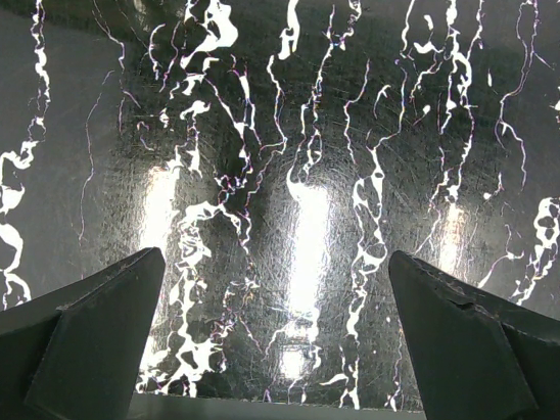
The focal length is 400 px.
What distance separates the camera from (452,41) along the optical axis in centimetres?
31.6

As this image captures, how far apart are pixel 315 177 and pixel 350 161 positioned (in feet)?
0.10

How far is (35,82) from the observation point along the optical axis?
0.28m

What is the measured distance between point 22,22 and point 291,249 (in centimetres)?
25.5

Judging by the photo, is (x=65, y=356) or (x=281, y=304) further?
(x=281, y=304)

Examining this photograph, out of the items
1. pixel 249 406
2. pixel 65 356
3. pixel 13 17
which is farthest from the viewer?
pixel 249 406

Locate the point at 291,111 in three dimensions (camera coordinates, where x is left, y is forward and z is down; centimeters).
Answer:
(-0.9, 30.7, -7.6)

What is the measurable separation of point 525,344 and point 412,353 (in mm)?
64

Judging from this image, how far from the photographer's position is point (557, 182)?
0.34 metres

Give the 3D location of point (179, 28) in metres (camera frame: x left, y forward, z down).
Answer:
(0.074, 0.292, -0.134)

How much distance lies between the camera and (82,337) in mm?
90

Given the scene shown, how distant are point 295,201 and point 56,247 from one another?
18.4 centimetres

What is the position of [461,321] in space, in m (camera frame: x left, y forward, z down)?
(-0.043, 0.095, 0.027)

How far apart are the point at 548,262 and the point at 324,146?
22.5 cm

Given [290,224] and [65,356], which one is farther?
[290,224]

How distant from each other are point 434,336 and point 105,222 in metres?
0.26

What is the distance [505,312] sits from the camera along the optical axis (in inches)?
3.52

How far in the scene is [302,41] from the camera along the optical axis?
303 mm

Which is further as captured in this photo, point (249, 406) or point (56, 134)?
point (249, 406)

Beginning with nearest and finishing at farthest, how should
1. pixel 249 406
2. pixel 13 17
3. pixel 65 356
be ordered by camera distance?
pixel 65 356 → pixel 13 17 → pixel 249 406

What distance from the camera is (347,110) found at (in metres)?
0.31

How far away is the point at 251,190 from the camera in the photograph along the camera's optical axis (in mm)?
310

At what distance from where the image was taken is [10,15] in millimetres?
278
